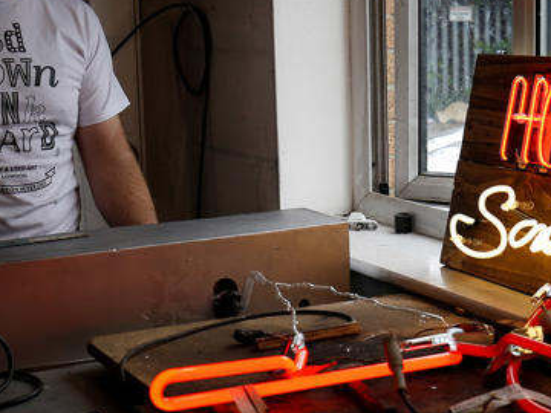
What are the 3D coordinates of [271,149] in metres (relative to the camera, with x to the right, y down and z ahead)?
(-0.01, -0.15, 3.01)

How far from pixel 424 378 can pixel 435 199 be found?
3.69ft

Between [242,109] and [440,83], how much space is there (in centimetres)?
58

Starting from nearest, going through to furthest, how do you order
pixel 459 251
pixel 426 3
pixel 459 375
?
pixel 459 375 < pixel 459 251 < pixel 426 3

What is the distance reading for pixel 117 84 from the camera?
2.87 metres

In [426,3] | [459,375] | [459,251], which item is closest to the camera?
[459,375]

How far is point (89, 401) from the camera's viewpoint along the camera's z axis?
189 cm

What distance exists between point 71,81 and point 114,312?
790mm

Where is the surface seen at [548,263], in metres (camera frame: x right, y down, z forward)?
(0.51, 0.11, 2.15)

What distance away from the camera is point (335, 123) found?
3.05 metres

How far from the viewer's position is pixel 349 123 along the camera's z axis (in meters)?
3.07

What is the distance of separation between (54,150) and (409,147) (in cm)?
91

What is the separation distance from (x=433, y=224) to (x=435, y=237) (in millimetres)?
41

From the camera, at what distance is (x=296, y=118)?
3.00 m

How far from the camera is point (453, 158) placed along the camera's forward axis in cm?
285

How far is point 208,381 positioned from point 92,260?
16.6 inches

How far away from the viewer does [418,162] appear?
296 centimetres

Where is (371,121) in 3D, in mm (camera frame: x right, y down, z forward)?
(255, -227, 3050)

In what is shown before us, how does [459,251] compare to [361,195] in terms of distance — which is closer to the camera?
[459,251]

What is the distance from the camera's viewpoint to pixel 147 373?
183 cm

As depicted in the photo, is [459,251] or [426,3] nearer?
[459,251]

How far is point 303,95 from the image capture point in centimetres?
300
